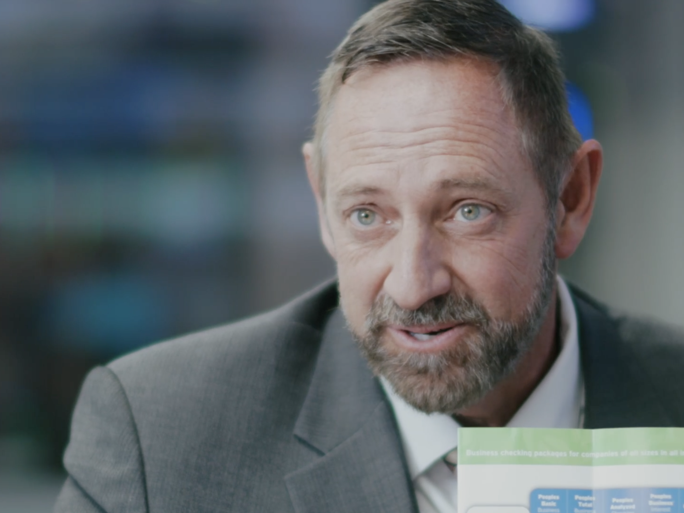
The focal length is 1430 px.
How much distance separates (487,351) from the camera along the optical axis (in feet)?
4.88

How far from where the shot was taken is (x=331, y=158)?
1.53 meters

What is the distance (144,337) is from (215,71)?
78 centimetres

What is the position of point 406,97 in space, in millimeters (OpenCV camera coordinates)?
(67, -164, 1488)

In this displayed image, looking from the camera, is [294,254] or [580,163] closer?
[580,163]

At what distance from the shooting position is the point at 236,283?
409cm

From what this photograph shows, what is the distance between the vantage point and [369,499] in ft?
4.86

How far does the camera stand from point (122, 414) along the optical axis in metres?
1.57

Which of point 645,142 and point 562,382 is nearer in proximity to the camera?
point 562,382

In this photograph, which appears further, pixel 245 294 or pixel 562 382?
pixel 245 294

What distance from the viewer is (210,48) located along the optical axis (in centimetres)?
410

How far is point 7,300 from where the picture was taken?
159 inches

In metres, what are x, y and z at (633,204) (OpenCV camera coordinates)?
(0.86, -0.15, 4.19)

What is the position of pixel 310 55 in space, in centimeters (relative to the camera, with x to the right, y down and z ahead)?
(-9, -57, 409)

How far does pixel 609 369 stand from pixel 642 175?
104 inches

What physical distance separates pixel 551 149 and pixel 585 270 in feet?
8.68

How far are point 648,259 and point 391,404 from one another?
275cm

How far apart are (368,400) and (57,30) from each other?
108 inches

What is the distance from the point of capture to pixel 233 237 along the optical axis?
4102mm

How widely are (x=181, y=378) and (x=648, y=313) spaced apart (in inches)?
103

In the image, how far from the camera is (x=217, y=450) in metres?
1.53
